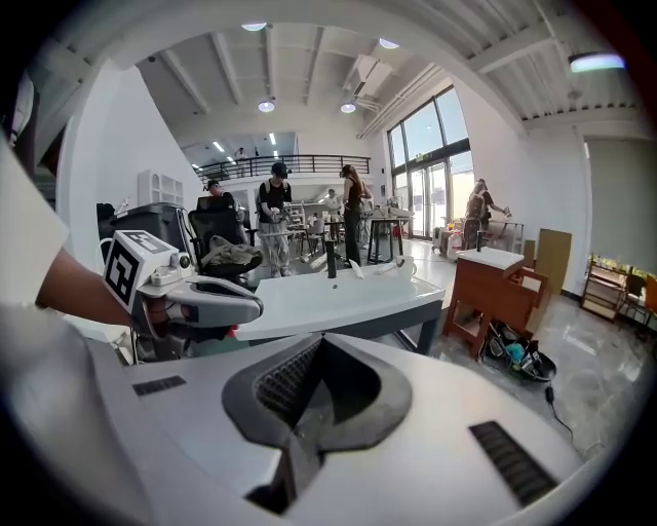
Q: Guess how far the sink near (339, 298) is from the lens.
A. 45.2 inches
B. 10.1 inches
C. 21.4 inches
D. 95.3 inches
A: C. 21.4 inches
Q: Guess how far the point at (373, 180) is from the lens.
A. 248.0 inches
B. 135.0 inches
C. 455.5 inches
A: A. 248.0 inches
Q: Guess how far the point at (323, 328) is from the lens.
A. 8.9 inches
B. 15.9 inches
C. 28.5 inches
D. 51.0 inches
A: B. 15.9 inches
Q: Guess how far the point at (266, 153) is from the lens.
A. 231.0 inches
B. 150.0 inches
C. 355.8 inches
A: A. 231.0 inches
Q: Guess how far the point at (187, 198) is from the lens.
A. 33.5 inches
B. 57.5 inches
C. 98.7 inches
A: C. 98.7 inches
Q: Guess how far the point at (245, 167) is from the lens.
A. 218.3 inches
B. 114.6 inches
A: A. 218.3 inches
